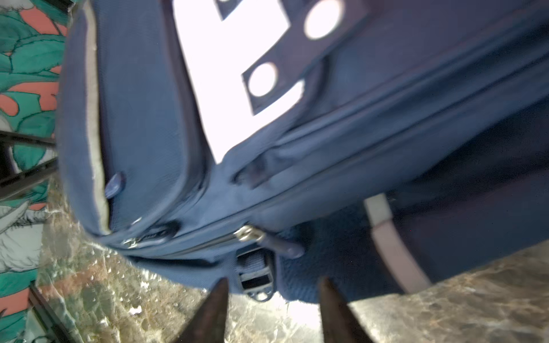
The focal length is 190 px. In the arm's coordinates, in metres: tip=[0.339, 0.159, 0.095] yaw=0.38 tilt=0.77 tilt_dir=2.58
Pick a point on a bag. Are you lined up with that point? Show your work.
Bag: pixel (243, 116)
Spot straight below the gripper: (296, 266)
Offset right in the picture ≈ -0.016 m
Offset up in the picture ≈ 0.085 m
Picture right, in the arm's axes = (cos(yaw), sin(yaw)) = (cos(0.38), sin(0.38)) = (0.929, 0.371)
Picture up, in the arm's axes = (-sin(yaw), cos(yaw)) = (-0.371, 0.929)
Move = offset right × picture right + offset up × picture up = -0.016 × (0.929, 0.371) + 0.085 × (-0.371, 0.929) = (-0.046, 0.073) m
New position = tip + move = (0.339, 0.159) + (-0.046, 0.073) = (0.293, 0.232) m
Length of the move = √((-0.046)² + 0.073²) = 0.086 m
Lined up (within 0.02 m)? 0.086 ≥ 0.02, so no
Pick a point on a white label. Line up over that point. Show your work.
White label: pixel (222, 45)
Spot straight below the gripper: (296, 266)
Offset right in the picture ≈ -0.029 m
Offset up in the picture ≈ 0.129 m
Picture right, in the arm's axes = (cos(yaw), sin(yaw)) = (cos(0.38), sin(0.38)) = (0.929, 0.371)
Picture up, in the arm's axes = (-sin(yaw), cos(yaw)) = (-0.371, 0.929)
Move = offset right × picture right + offset up × picture up = -0.029 × (0.929, 0.371) + 0.129 × (-0.371, 0.929) = (-0.075, 0.109) m
New position = tip + move = (0.339, 0.159) + (-0.075, 0.109) = (0.264, 0.268) m
Length of the move = √((-0.075)² + 0.109²) = 0.132 m
Lined up before moving (within 0.02 m)? 0.132 ≥ 0.02, so no
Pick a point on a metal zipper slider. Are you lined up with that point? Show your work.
Metal zipper slider: pixel (248, 233)
Spot straight below the gripper: (296, 266)
Offset right in the picture ≈ -0.024 m
Offset up in the picture ≈ 0.020 m
Picture right, in the arm's axes = (cos(yaw), sin(yaw)) = (cos(0.38), sin(0.38)) = (0.929, 0.371)
Picture up, in the arm's axes = (-sin(yaw), cos(yaw)) = (-0.371, 0.929)
Move = offset right × picture right + offset up × picture up = -0.024 × (0.929, 0.371) + 0.020 × (-0.371, 0.929) = (-0.030, 0.010) m
New position = tip + move = (0.339, 0.159) + (-0.030, 0.010) = (0.309, 0.169) m
Length of the move = √((-0.030)² + 0.010²) = 0.032 m
Lined up (within 0.02 m)? 0.032 ≥ 0.02, so no
